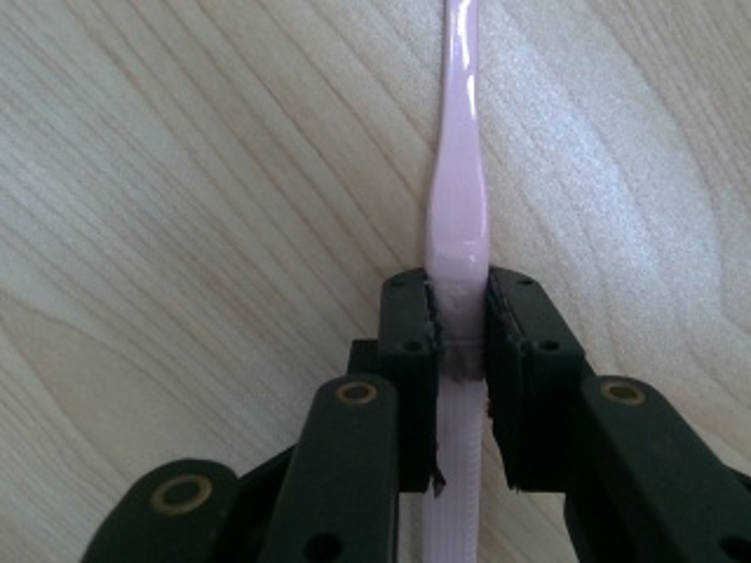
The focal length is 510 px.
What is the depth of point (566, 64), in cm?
9.9
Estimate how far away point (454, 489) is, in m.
0.099
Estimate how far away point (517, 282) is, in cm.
8.9
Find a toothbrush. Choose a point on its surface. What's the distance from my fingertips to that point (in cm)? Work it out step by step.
Where the fingertips would meet: at (452, 310), depth ≈ 11.2 cm
Toothbrush: at (456, 151), depth ≈ 10.2 cm
Forward = object depth - fingertip depth = 10.2 - 11.2 = -1.0 cm
Right of the fingertips ≈ 0.0 cm
Down from the fingertips ≈ -3.2 cm
Distance = sqrt(forward^2 + right^2 + down^2) = sqrt((-1.0)^2 + 0.0^2 + (-3.2)^2) = 3.4 cm
